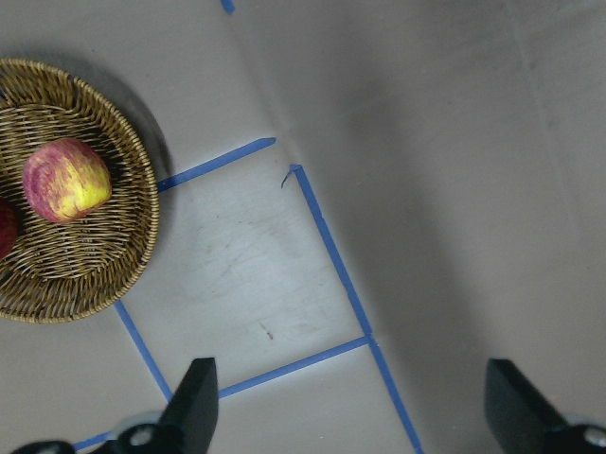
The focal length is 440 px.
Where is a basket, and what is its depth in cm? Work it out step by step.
Pixel: (66, 271)
Opposite edges: (79, 79), (79, 318)
Size in the image = 318 - 79 = 239 px
True size ≈ 22.8 cm
Depth = focal length × true size / size in the image = 440 × 22.8 / 239 = 42.0 cm
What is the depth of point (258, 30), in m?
0.409
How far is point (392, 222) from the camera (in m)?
0.454
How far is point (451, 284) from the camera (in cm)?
46.9
